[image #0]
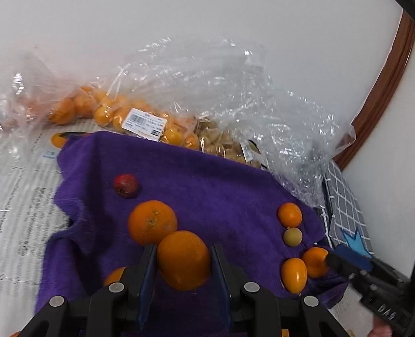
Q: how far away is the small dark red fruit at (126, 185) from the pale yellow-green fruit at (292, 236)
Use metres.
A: Roughly 0.217 m
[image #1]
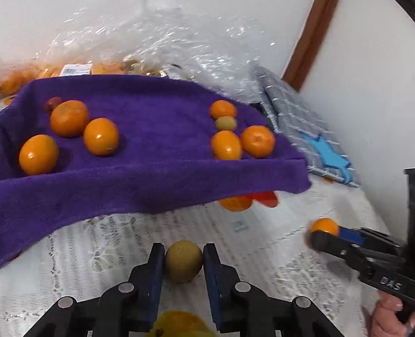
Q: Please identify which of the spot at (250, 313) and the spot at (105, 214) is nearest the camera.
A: The spot at (250, 313)
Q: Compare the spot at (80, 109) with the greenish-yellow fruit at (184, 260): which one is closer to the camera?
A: The greenish-yellow fruit at (184, 260)
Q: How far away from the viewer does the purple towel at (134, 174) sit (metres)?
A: Roughly 0.121 m
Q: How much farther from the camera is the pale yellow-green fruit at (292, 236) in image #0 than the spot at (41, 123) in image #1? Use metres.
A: 0.079 m
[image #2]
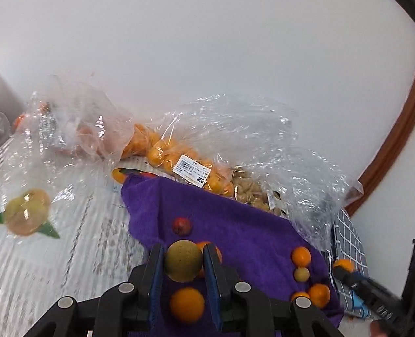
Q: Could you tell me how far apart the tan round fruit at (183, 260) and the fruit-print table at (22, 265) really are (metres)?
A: Roughly 0.159 m
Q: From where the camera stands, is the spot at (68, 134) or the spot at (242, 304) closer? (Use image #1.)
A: The spot at (242, 304)
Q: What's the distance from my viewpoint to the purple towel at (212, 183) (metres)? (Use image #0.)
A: Roughly 0.272 m
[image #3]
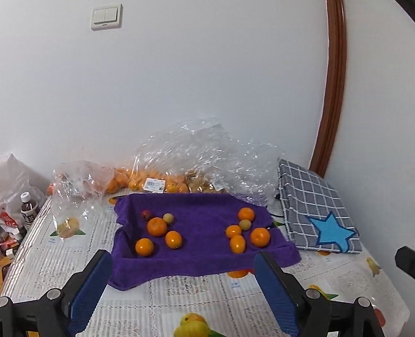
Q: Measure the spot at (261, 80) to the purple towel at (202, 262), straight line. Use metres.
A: Roughly 0.576 m
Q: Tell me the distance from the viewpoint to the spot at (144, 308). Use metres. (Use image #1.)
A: Roughly 0.061 m
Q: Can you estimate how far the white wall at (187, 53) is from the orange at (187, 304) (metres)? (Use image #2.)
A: Roughly 0.392 m
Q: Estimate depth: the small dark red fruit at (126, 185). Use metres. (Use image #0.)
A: Roughly 0.179 m
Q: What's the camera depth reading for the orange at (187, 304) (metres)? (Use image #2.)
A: Roughly 0.145 m
